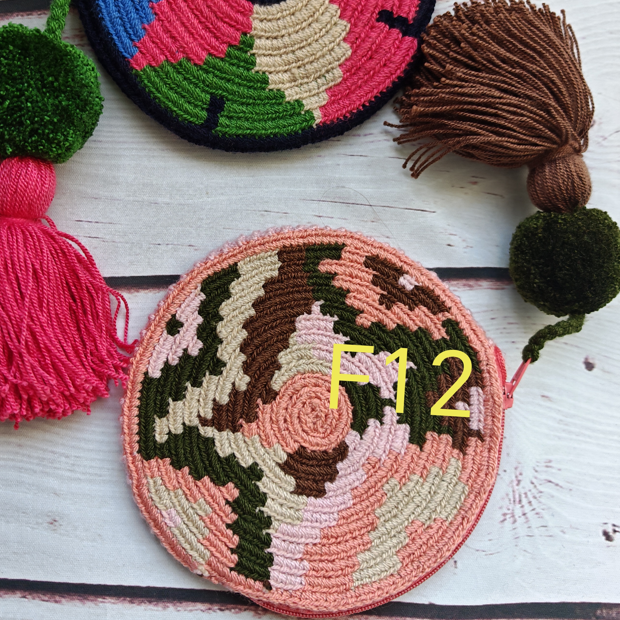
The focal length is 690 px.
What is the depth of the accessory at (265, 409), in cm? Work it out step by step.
Edge pixels: (314, 226), (311, 617)
Actual size ≈ 12.9 cm
Size in the image = √((314 − 311)² + (617 − 226)²) = 391 px
Depth = focal length × actual size / size in the image = 690 × 12.9 / 391 = 22.8 cm
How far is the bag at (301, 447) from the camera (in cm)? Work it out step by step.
Edge pixels: (314, 228), (314, 617)
Actual size ≈ 12.8 cm
Size in the image = 617 − 228 = 389 px
Depth = focal length × actual size / size in the image = 690 × 12.8 / 389 = 22.7 cm
